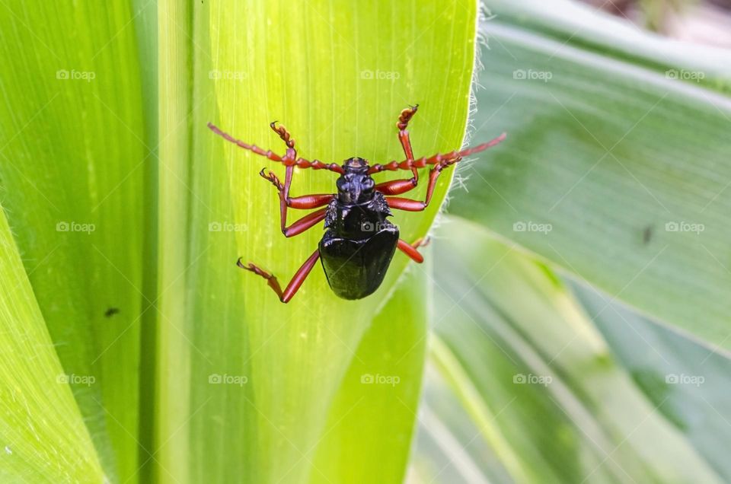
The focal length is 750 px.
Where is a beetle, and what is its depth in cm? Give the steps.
Position in the image: (352, 211)
Endpoints: (240, 266), (505, 136)
Span in the image = √((505 - 240)² + (266 - 136)²) = 295 px
Real span ≈ 5.0 cm
Depth = focal length · real span / span in the image = 750 · 5.0 / 295 = 12.7 cm
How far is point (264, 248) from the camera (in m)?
0.116
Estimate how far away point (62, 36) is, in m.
0.105
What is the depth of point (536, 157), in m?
0.143
